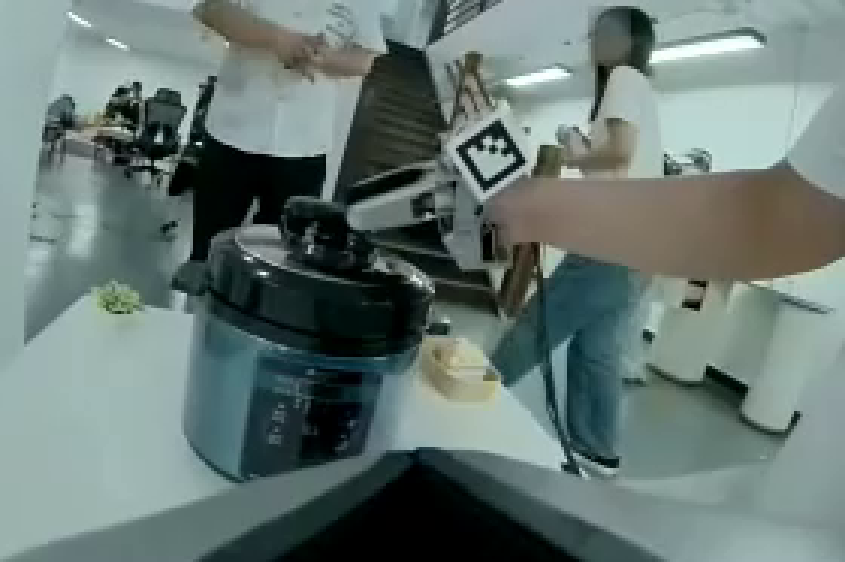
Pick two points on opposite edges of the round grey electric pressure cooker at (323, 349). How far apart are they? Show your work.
Actual size: about 20.6 cm
Opposite edges: (198, 322), (410, 369)
Size in the image = sqrt((410 - 198)^2 + (369 - 322)^2) = 217 px
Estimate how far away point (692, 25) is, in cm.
311.4
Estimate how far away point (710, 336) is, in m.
2.617
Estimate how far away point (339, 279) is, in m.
0.400
